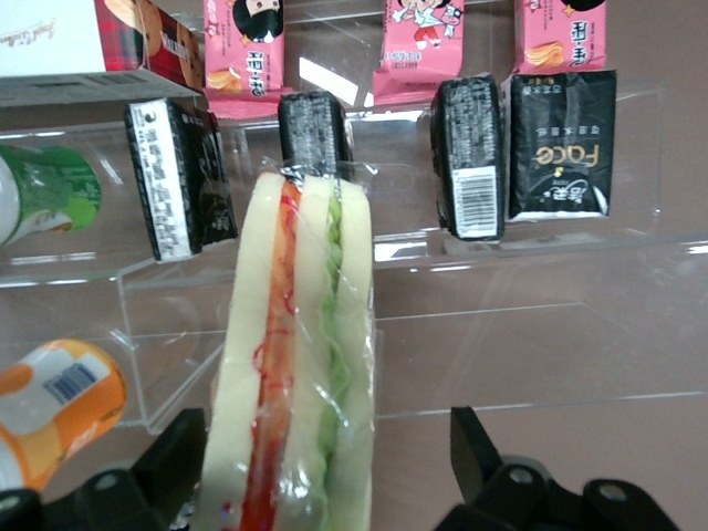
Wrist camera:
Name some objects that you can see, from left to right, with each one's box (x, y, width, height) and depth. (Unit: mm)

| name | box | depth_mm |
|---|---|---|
| orange can | [0, 340, 126, 151] | 171 |
| green can | [0, 145, 102, 101] | 209 |
| red white cookie box | [0, 0, 204, 106] | 216 |
| black snack package | [124, 98, 114, 164] | 194 |
| wrapped sandwich | [192, 173, 182, 358] | 121 |
| pink snack bag | [204, 0, 86, 119] | 256 |
| black snack package | [278, 91, 75, 89] | 190 |
| pink snack bag | [373, 0, 91, 105] | 255 |
| black snack package | [430, 75, 74, 166] | 188 |
| black snack package | [503, 71, 113, 149] | 210 |
| pink snack bag | [514, 0, 92, 74] | 253 |

